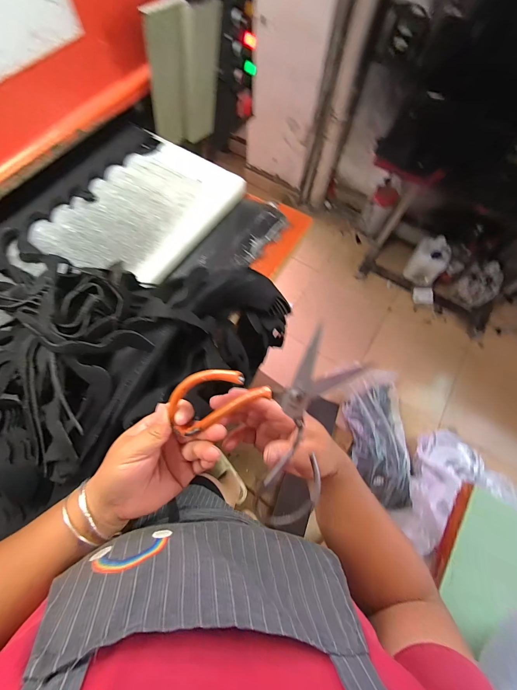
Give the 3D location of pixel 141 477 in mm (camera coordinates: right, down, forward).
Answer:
(-110, 124, 270)

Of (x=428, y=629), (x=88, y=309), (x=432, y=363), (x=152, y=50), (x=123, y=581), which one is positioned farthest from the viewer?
(x=432, y=363)

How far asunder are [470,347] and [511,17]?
1.40 metres

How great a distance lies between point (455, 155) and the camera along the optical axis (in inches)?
50.84

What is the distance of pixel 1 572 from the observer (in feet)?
0.83

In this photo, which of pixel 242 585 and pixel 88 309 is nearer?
pixel 242 585

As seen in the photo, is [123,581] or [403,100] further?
[403,100]

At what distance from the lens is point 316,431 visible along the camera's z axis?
0.30 m

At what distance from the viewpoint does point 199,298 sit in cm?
44.5

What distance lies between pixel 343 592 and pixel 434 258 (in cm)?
182.0

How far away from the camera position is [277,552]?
0.27m

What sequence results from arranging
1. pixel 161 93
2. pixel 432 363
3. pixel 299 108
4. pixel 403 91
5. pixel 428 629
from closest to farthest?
pixel 428 629 < pixel 161 93 < pixel 403 91 < pixel 299 108 < pixel 432 363

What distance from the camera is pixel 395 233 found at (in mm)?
1760

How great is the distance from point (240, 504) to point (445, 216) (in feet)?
5.74

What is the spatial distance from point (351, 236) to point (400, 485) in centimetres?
155.6

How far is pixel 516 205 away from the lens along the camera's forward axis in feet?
4.82

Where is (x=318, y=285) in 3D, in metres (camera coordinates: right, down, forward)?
(0.390, -0.385, 1.863)

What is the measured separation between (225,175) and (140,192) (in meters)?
0.20

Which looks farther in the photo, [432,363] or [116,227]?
[432,363]

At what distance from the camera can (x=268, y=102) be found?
5.293 feet

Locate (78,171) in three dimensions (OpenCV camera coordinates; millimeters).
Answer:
(-392, -376, 627)

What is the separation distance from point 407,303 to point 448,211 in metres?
0.53

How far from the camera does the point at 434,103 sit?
1.27 metres
